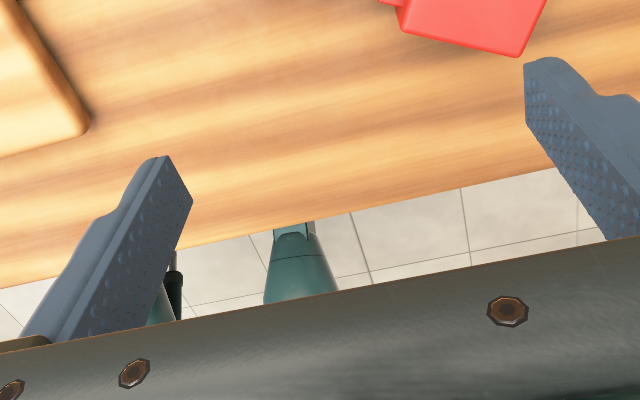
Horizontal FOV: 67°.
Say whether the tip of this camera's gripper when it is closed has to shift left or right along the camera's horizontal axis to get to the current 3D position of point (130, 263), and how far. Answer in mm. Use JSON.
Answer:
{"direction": "left", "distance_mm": 55}

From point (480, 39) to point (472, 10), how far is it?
0.018m

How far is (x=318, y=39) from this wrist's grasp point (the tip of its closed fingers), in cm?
19.8

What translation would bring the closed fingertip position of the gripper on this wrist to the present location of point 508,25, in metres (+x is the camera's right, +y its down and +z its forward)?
(0.100, -0.079, 0.120)

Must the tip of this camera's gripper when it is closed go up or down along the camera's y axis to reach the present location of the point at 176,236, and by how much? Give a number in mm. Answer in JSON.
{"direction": "down", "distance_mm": 31}

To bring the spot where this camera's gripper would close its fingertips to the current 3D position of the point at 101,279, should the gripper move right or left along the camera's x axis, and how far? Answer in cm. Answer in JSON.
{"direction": "left", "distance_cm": 5.7}

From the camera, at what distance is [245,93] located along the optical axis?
352 millimetres

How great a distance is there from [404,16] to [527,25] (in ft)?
0.227

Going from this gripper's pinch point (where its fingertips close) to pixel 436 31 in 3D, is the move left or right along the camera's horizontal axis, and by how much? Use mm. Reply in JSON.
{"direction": "right", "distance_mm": 60}

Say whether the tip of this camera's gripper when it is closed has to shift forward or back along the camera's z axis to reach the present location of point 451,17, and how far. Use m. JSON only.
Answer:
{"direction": "forward", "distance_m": 0.119}

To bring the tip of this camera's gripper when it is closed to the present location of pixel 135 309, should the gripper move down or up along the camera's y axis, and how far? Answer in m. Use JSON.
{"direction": "down", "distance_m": 0.047}

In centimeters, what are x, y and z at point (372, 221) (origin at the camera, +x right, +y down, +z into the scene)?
(14.7, 6.0, 134.3)

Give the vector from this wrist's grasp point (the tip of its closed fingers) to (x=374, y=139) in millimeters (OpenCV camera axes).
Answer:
(36, -28, 221)

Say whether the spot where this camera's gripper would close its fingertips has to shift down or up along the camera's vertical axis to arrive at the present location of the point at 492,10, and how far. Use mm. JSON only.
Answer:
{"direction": "up", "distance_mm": 86}

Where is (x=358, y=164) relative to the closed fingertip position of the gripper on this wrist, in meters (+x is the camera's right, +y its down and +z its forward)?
(0.024, -0.009, 0.235)

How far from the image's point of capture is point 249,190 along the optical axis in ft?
1.324

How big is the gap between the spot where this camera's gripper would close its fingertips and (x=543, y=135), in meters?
0.058

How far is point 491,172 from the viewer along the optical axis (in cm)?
38.9

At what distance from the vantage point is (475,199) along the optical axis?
50.87 inches

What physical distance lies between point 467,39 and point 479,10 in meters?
0.017
